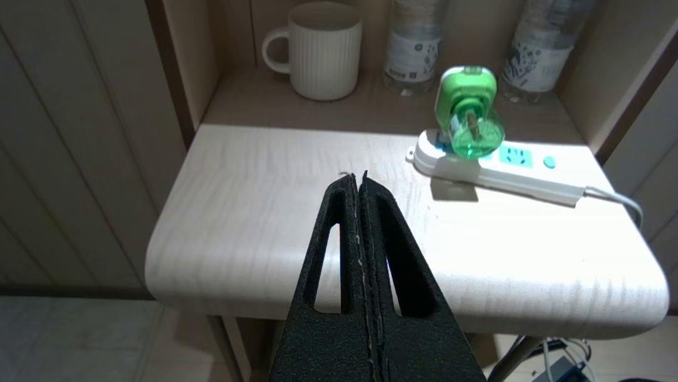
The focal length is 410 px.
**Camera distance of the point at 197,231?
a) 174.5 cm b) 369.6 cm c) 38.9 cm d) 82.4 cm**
c)

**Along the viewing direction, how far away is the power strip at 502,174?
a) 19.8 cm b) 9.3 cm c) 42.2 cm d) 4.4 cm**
c)

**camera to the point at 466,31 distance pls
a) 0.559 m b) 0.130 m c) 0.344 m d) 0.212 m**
a)

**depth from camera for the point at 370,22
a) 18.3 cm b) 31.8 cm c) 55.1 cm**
c)

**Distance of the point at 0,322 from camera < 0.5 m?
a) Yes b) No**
b)

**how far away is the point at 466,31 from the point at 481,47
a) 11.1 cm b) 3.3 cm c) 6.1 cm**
b)

